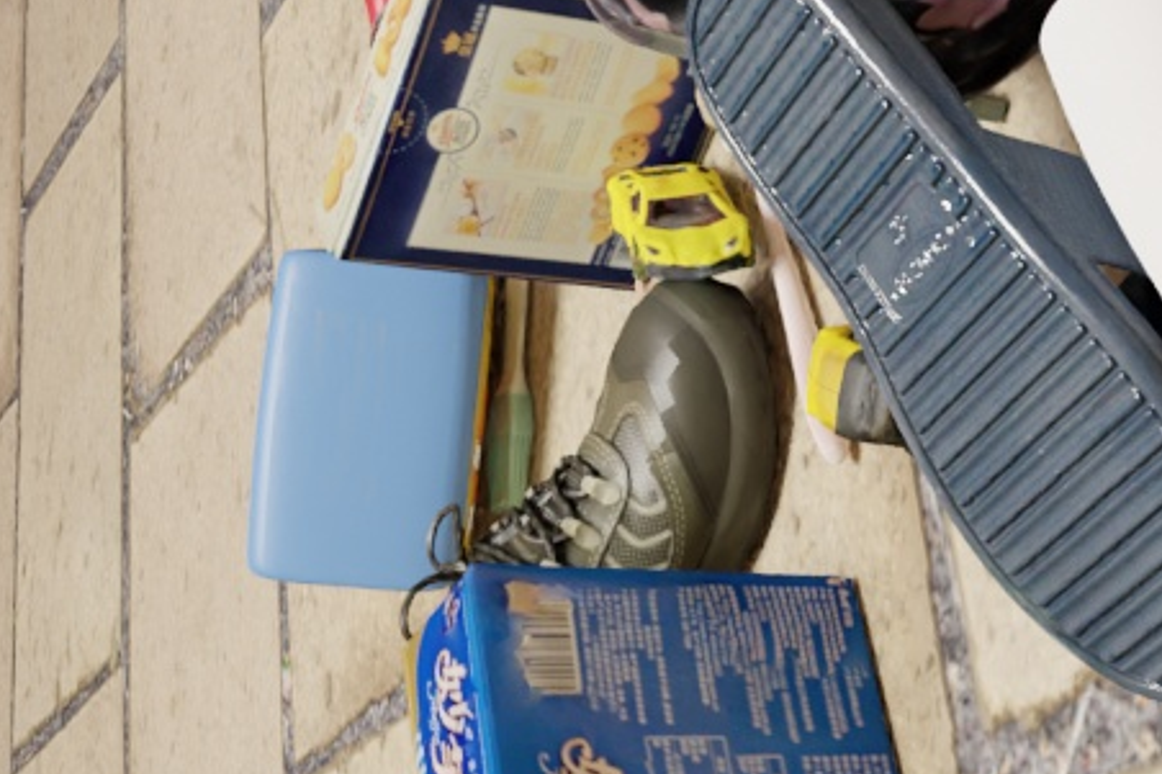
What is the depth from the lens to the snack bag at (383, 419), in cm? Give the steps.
Edge pixels: (389, 265), (352, 588)
True span parallel to the image plane ≈ 16.0 cm
Apparent span = √((389 − 352)² + (588 − 265)²) = 325 px
Focal length ≈ 2360 px
Depth = focal length × true span ÷ apparent span = 2360 × 16.0 ÷ 325 = 116.2 cm
